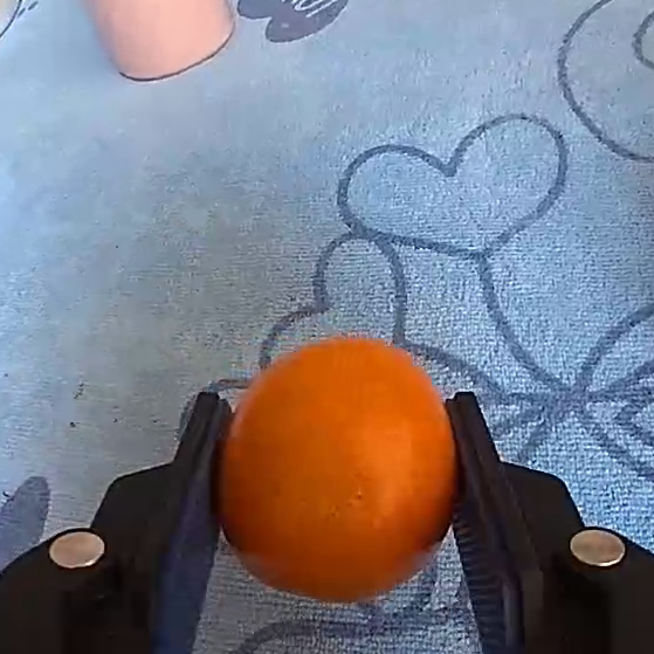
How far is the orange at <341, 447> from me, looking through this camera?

9.5cm

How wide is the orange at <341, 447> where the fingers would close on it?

3.4cm

